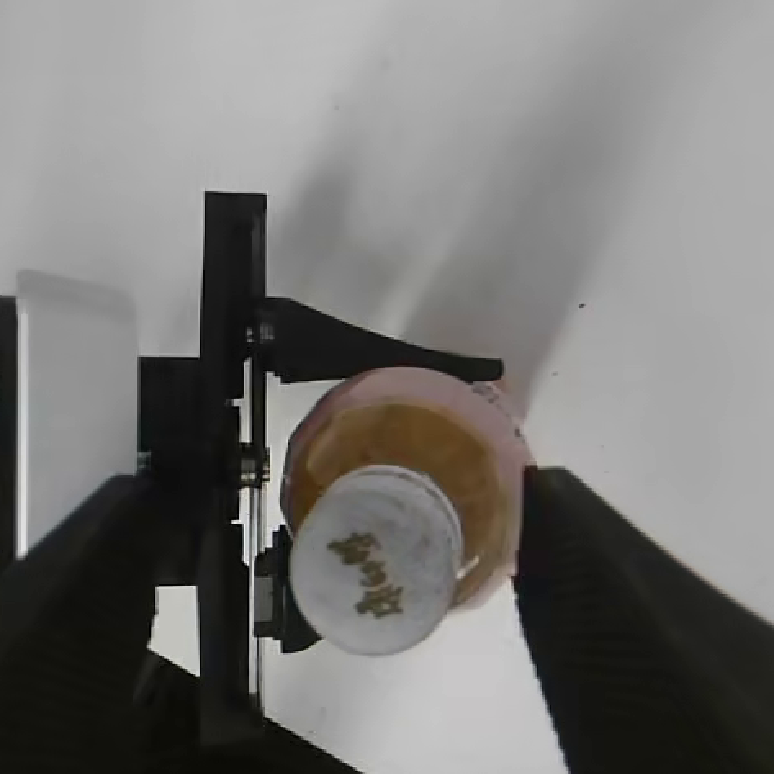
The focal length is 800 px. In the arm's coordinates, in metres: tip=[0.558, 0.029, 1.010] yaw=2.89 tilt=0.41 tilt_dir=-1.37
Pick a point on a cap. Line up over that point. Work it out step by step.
Cap: at (375, 562)
Going straight down, the gripper lands at: (338, 531)
Offset right in the image: about 0.007 m
Offset up in the image: about -0.001 m
Image right, in the arm's axes = (cos(yaw), sin(yaw)) = (cos(2.89), sin(2.89)) = (-0.969, 0.249)
Image up, in the arm's axes = (-sin(yaw), cos(yaw)) = (-0.249, -0.969)
Move = offset right * image right + offset up * image up = 0.007 * (-0.969, 0.249) + (-0.001) * (-0.249, -0.969) = (-0.007, 0.003) m
Target = tip + move = (0.558, 0.029) + (-0.007, 0.003) = (0.551, 0.032) m
Distance to move = sqrt((-0.007)^2 + 0.003^2) = 0.008 m
Lined up before the move (within 0.02 m)? 0.008 < 0.02, so yes
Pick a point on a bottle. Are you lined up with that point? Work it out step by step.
Bottle: at (406, 444)
Going straight down, the gripper lands at: (338, 531)
Offset right in the image: about 0.008 m
Offset up in the image: about 0.009 m
Image right, in the arm's axes = (cos(yaw), sin(yaw)) = (cos(2.89), sin(2.89)) = (-0.969, 0.249)
Image up, in the arm's axes = (-sin(yaw), cos(yaw)) = (-0.249, -0.969)
Move = offset right * image right + offset up * image up = 0.008 * (-0.969, 0.249) + 0.009 * (-0.249, -0.969) = (-0.010, -0.007) m
Target = tip + move = (0.558, 0.029) + (-0.010, -0.007) = (0.548, 0.022) m
Distance to move = sqrt((-0.010)^2 + (-0.007)^2) = 0.012 m
Lined up (within 0.02 m)? 0.012 < 0.02, so yes
